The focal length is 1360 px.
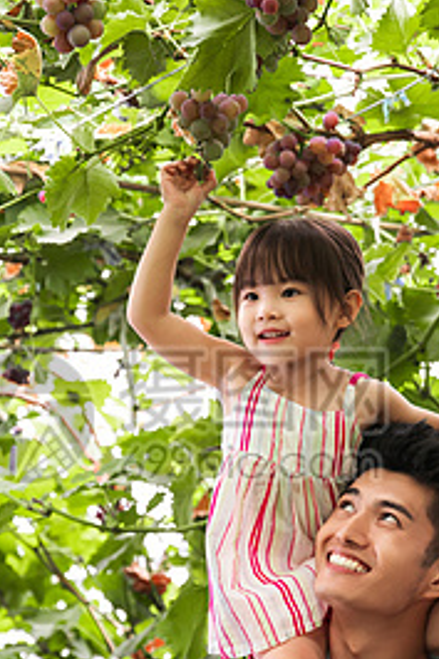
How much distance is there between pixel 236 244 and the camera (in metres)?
2.55

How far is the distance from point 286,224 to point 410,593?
0.55 m

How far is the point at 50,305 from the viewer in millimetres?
3018

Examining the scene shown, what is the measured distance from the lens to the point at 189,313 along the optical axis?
3108mm

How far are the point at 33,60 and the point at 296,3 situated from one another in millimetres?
407

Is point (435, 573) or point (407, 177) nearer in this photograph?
point (435, 573)

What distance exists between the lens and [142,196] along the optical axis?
2777 mm

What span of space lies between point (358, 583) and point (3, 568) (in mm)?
1806

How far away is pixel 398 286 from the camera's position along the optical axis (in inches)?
102

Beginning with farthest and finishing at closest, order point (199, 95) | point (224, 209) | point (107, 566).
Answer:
point (107, 566)
point (224, 209)
point (199, 95)

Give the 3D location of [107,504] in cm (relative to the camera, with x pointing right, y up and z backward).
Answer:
(-25, -40, -306)

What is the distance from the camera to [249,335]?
6.21ft

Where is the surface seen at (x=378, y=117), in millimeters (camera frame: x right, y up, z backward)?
(256, 342, -2240)

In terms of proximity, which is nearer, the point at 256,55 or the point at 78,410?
the point at 256,55

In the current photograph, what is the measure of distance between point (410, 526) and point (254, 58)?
1.89 ft

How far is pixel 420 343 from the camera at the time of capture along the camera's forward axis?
7.92ft

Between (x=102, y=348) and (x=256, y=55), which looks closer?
(x=256, y=55)

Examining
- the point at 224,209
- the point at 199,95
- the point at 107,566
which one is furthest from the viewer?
the point at 107,566

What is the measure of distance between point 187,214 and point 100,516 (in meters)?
1.45

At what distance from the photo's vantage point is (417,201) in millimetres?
2540

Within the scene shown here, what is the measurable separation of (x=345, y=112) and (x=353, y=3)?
1.46 feet

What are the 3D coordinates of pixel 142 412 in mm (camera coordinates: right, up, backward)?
(-196, -212, -3458)

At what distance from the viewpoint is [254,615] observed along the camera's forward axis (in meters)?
1.71
